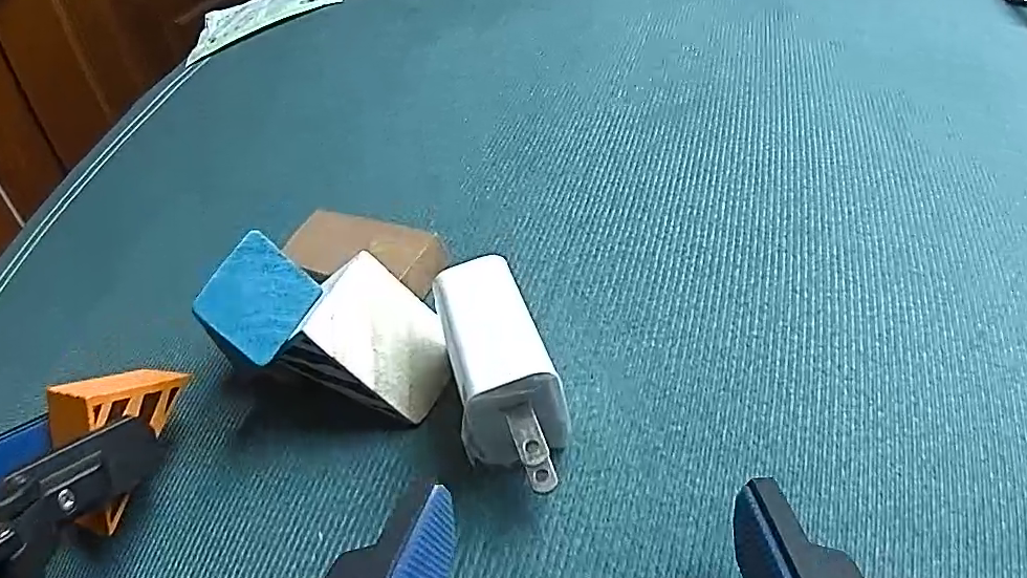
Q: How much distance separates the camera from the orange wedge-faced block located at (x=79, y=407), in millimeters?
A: 134 millimeters
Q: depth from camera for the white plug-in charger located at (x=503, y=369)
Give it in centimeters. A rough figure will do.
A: 14 centimeters
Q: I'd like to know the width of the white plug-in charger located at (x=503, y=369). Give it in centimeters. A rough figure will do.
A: 2 centimeters
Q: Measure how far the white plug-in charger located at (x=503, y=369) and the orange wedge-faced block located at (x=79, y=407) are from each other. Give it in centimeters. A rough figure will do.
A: 12 centimeters
